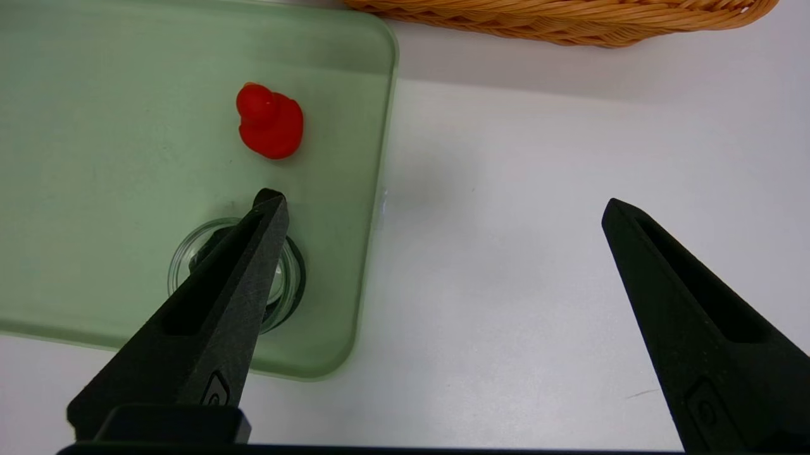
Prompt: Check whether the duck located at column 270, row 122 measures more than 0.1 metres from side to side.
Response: no

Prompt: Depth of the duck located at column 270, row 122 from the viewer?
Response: 0.278 metres

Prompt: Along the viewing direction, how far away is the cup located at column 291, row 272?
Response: 0.254 metres

